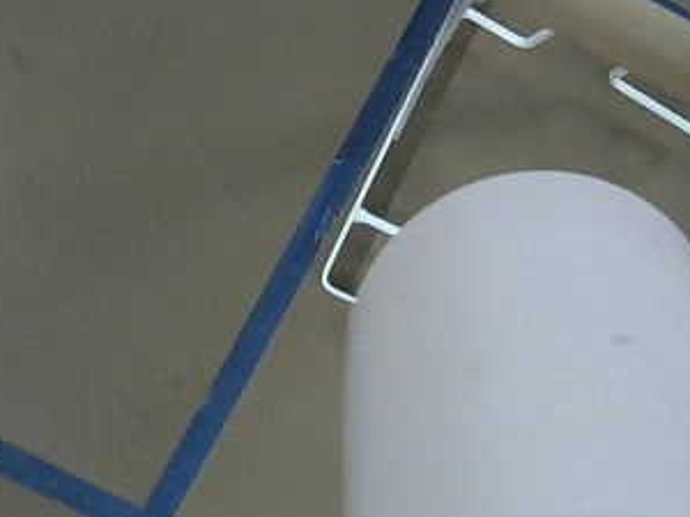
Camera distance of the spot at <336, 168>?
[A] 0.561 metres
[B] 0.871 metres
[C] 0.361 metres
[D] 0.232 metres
C
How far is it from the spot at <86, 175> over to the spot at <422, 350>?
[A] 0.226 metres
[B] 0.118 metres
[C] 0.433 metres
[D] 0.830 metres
A
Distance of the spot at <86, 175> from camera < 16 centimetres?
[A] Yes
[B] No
B
